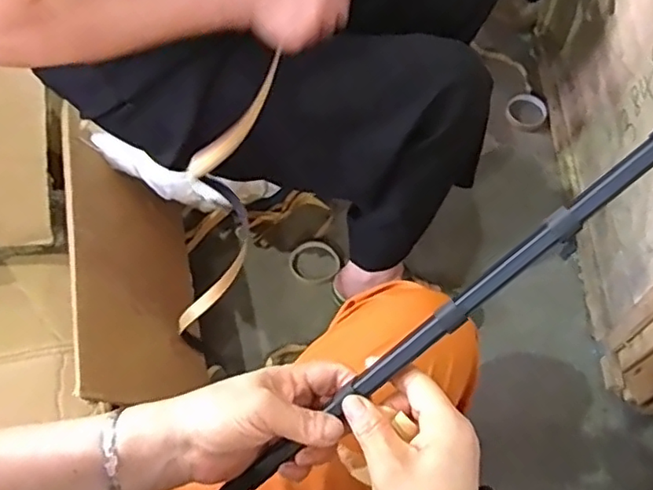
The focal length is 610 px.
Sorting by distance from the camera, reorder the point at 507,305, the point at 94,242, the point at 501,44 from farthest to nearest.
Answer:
the point at 501,44
the point at 507,305
the point at 94,242

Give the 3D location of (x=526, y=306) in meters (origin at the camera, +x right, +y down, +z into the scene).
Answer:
(0.350, 0.107, 1.036)

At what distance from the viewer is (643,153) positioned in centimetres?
33.5

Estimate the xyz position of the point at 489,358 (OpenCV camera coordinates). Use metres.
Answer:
(0.278, 0.192, 1.007)

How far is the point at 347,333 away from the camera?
1.971ft

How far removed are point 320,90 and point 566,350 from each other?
2.015 feet

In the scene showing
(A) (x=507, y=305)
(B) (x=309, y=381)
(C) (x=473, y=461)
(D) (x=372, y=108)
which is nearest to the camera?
(C) (x=473, y=461)

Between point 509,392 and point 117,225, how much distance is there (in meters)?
0.652

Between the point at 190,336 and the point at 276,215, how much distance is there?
12.72 inches

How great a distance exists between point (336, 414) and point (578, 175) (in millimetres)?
845

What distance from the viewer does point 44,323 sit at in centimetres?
80.9

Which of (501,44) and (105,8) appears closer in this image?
(105,8)

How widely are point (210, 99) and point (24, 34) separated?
212 mm

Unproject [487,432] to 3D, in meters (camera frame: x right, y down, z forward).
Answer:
(0.257, 0.299, 0.947)

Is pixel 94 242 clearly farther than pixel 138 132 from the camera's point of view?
Yes

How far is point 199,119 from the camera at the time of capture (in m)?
0.699

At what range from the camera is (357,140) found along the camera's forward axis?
2.264ft

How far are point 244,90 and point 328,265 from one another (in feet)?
1.458

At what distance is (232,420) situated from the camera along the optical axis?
1.214ft

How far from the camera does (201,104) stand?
0.691 m

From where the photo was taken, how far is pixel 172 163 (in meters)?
0.738

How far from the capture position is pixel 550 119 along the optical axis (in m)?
1.181

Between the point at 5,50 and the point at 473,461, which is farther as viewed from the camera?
the point at 5,50
